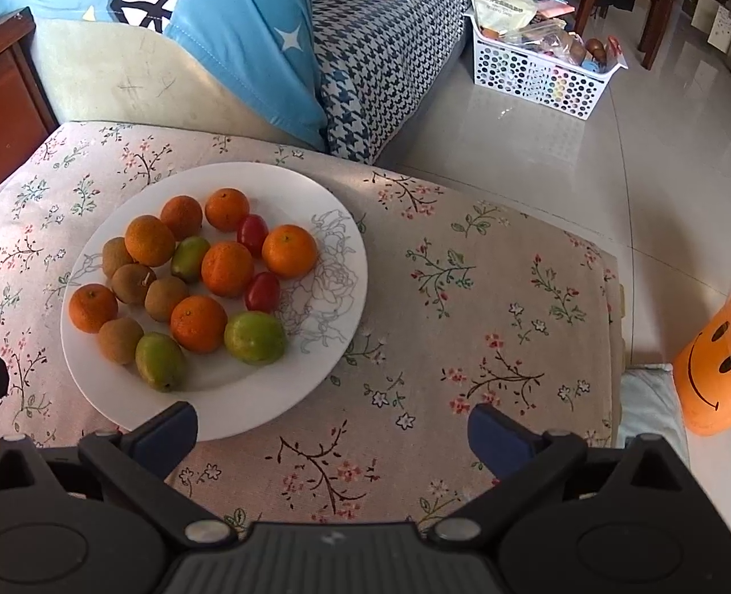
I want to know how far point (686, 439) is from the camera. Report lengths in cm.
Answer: 47.8
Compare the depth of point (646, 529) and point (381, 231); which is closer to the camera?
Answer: point (646, 529)
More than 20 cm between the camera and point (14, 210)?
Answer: yes
